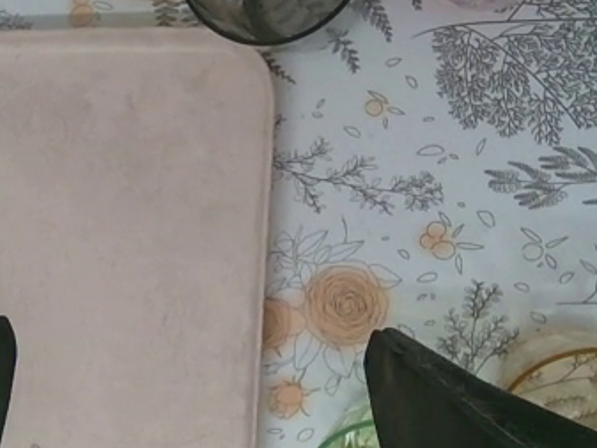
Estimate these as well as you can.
How far away does the spot at [558, 278] sit from the point where this was shot, in inches?
12.6 inches
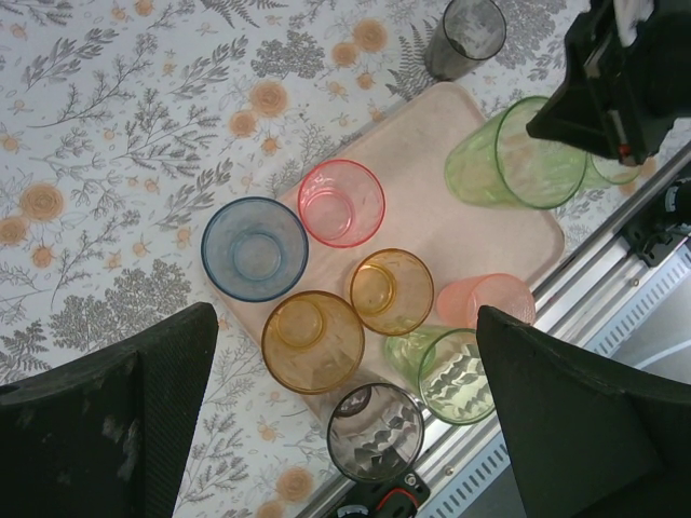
How far away does the spot at [526, 150] sit from the point where this was shot, in inches?
13.8 inches
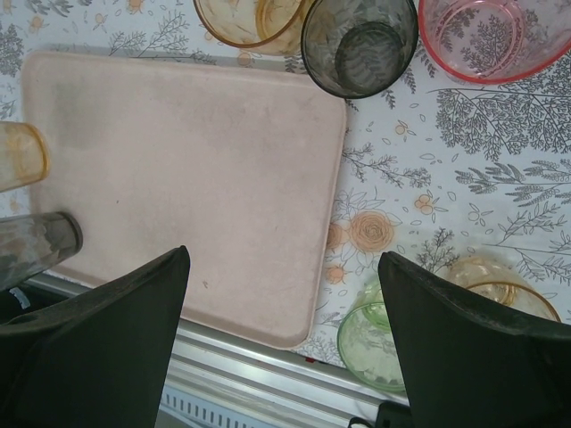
How far away does the spot at [427, 165] sit from the point where this was shot, in inches?
11.5 inches
